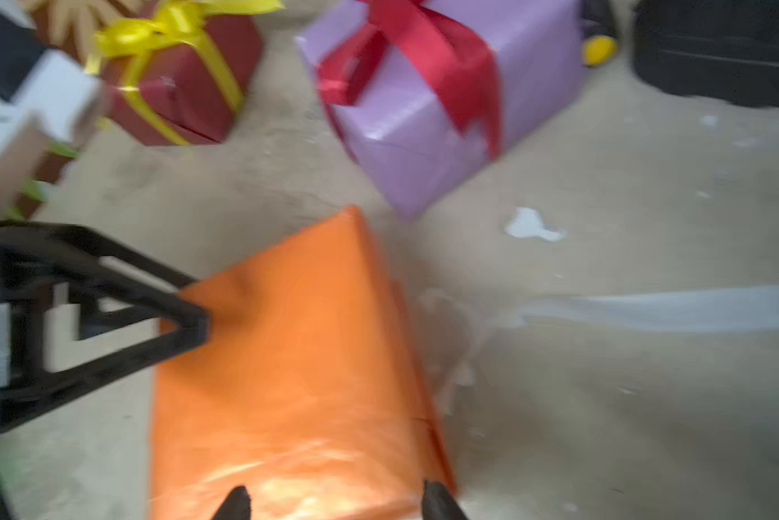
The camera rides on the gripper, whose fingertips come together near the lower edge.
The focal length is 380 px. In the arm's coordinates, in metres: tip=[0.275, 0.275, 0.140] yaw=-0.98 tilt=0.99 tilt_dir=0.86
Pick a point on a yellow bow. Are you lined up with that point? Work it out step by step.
Yellow bow: at (132, 39)
Going straight down, the gripper lands at: (389, 504)
Offset right in the picture: about -0.235 m
Offset up in the picture: about 0.380 m
Picture right, in the arm's axes = (cos(yaw), sin(yaw)) = (cos(-0.98), sin(-0.98)) = (0.557, -0.830)
Picture up, in the arm's axes = (-sin(yaw), cos(yaw)) = (0.830, 0.557)
Move = offset right * picture right + offset up * picture up = -0.235 * (0.557, -0.830) + 0.380 * (0.830, 0.557) = (0.185, 0.407) m
Goal = tip + move = (0.275, 0.275) + (0.185, 0.407) = (0.460, 0.682) m
Distance to move = sqrt(0.185^2 + 0.407^2) = 0.447 m
Lined up (within 0.02 m)? 0.447 >= 0.02, so no
